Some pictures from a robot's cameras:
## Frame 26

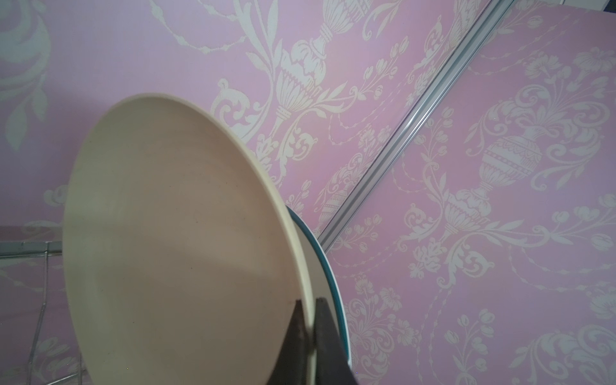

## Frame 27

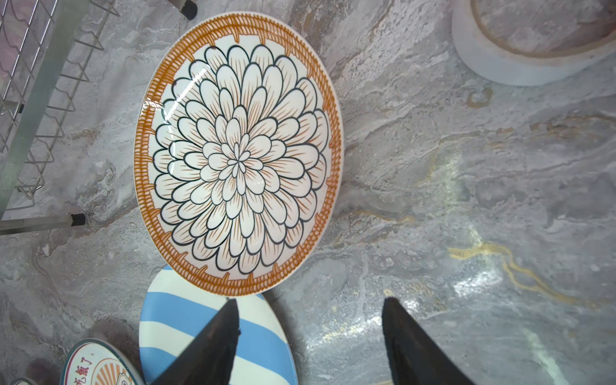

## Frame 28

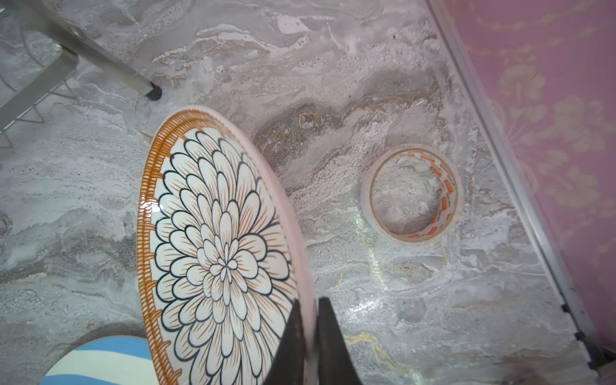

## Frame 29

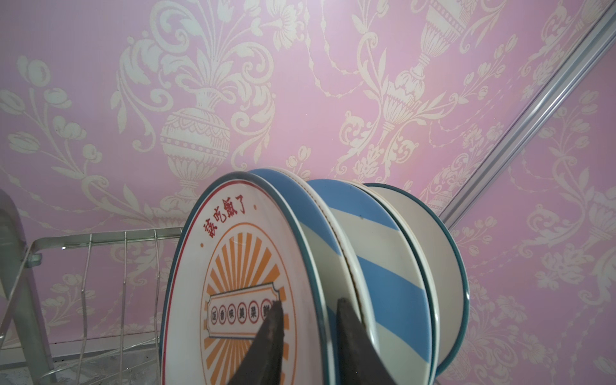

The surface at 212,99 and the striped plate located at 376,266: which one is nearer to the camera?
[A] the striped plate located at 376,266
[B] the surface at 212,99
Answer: A
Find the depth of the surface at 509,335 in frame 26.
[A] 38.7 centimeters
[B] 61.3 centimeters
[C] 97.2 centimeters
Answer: A
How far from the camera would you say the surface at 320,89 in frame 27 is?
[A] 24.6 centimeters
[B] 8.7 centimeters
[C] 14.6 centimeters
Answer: C
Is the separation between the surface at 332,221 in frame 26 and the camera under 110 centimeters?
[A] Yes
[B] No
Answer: A
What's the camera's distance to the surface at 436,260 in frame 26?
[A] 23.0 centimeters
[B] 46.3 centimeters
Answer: B
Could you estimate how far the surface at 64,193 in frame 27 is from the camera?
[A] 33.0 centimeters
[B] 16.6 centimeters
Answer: A
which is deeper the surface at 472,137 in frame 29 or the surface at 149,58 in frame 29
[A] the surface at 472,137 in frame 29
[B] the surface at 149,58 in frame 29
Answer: A
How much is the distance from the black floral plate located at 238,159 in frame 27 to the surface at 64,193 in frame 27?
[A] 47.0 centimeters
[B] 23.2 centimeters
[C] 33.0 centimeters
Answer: C
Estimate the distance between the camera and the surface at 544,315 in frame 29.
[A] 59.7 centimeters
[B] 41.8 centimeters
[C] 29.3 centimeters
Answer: B
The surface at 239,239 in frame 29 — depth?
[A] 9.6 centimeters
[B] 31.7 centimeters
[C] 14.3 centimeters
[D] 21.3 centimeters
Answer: C
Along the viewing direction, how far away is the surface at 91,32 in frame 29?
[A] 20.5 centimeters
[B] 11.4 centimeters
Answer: A
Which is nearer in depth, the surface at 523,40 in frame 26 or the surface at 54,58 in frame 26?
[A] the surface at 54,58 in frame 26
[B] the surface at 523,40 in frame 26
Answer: A
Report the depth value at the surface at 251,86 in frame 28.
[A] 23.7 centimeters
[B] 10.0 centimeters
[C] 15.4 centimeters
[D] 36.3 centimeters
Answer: A
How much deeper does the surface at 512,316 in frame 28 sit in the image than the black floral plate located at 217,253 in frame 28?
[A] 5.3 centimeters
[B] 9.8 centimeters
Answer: A
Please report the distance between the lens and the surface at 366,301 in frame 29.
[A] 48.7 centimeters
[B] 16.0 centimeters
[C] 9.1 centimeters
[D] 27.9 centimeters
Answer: C
